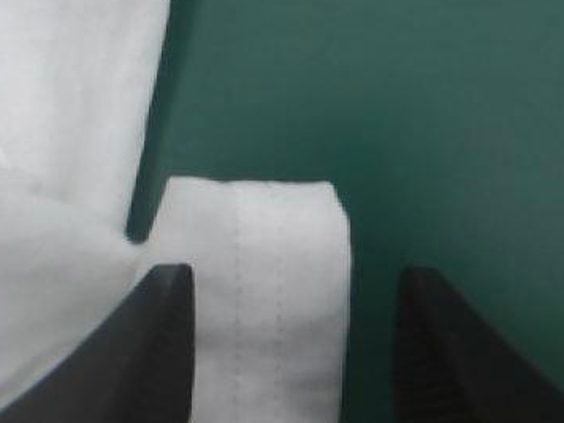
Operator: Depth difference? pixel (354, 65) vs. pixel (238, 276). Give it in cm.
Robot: 2.0 centimetres
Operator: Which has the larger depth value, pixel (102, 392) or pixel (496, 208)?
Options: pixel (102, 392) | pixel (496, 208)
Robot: pixel (496, 208)
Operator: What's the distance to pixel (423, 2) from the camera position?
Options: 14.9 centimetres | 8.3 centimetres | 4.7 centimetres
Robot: 14.9 centimetres
